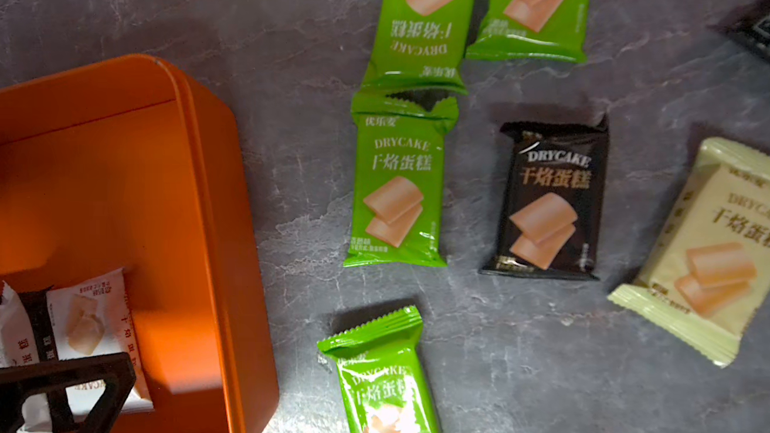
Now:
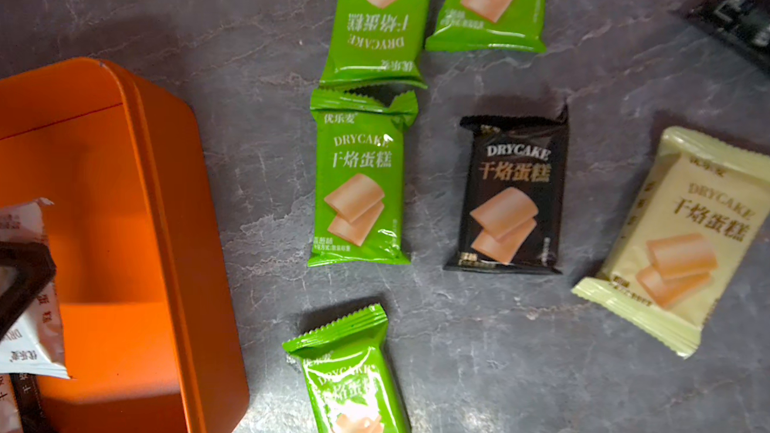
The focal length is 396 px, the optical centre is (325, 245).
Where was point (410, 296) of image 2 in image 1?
[444, 298]
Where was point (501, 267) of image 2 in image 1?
[539, 272]
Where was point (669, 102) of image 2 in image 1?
[706, 114]
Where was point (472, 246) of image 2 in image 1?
[510, 250]
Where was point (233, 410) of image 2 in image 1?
[264, 409]
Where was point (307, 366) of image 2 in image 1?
[341, 366]
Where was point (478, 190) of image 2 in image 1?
[517, 195]
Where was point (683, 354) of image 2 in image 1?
[720, 363]
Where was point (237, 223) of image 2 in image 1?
[272, 222]
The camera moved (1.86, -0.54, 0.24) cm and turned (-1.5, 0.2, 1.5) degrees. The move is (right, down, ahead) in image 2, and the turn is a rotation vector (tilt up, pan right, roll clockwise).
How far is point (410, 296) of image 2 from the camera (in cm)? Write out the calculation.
Match in image 1: (444, 298)
Lens distortion: small
With the camera's turn undone = (444, 298) rotated by (1.5, -0.2, -1.5) degrees = (443, 284)
Shift in x = 443 − 410 = 33 px
Pixels from centre = 443 − 325 = 118 px
Depth = (focal length × move right − pixels from centre × move ahead) / shift = (396 × 1.86 − 118 × 0.24) / 33 = (736.56 − 28.32) / 33 = 708.24 / 33 = 21.5 cm
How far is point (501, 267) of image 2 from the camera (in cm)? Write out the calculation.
Match in image 1: (539, 272)
Lens distortion: small
With the camera's turn undone = (539, 272) rotated by (1.5, -0.2, -1.5) degrees = (537, 256)
Shift in x = 537 − 501 = 36 px
Pixels from centre = 537 − 325 = 212 px
Depth = (focal length × move right − pixels from centre × move ahead) / shift = (396 × 1.86 − 212 × 0.24) / 36 = (736.56 − 50.88) / 36 = 685.68 / 36 = 19.0 cm
